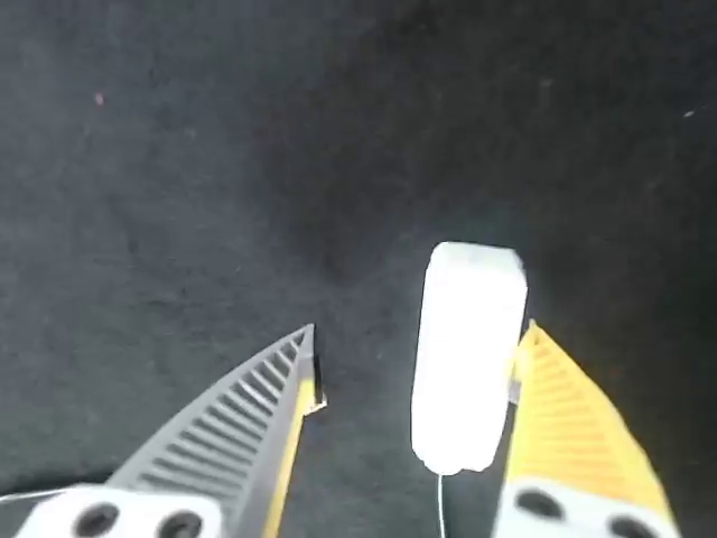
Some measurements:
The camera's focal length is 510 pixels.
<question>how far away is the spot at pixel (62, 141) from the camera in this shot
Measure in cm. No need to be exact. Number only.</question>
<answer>14</answer>
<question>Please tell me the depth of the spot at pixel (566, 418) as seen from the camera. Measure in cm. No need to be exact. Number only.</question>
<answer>9</answer>
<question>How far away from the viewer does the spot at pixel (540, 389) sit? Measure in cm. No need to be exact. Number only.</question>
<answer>10</answer>
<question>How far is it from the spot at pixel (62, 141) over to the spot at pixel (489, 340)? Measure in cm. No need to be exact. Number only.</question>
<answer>12</answer>
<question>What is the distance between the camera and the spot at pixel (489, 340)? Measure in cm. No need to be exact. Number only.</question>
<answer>11</answer>
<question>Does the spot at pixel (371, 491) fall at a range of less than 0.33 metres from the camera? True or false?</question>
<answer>True</answer>
